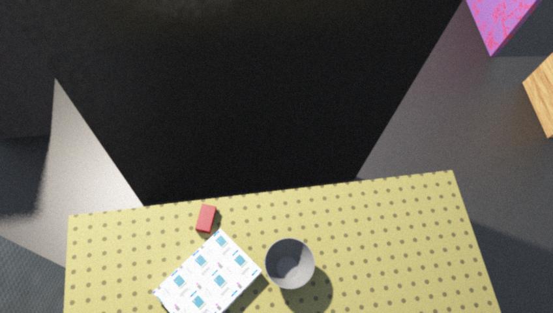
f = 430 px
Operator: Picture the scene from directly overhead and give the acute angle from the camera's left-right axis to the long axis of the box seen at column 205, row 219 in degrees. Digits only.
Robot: 79
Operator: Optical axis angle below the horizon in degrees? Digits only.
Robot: 65
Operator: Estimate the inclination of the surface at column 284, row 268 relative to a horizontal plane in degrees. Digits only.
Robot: 0
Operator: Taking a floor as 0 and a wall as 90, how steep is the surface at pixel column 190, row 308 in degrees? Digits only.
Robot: 0
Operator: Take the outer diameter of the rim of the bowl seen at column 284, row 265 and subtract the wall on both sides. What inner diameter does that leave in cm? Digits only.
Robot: 10
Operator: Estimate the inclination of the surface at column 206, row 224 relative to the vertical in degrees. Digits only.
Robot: 90
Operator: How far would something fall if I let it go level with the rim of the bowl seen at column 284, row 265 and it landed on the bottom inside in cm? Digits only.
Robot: 5
